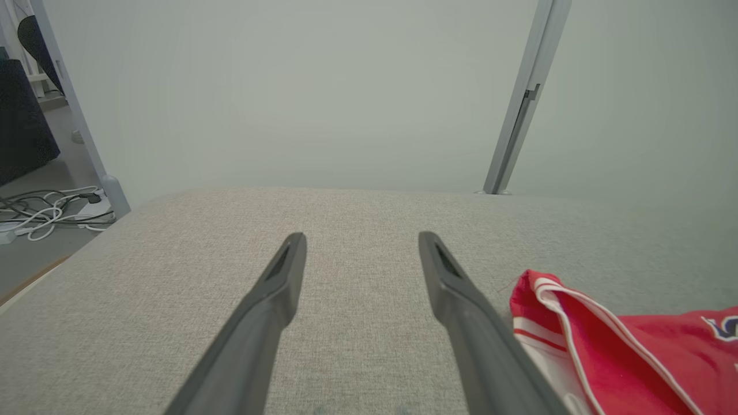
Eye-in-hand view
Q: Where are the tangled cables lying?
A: On the floor
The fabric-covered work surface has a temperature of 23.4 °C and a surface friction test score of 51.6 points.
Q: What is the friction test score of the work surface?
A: 51.6 points
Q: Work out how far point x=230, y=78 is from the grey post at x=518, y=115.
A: around 657 millimetres
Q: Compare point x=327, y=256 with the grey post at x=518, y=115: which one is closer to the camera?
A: point x=327, y=256
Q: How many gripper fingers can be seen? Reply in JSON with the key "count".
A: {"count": 2}
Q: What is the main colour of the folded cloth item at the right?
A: Red
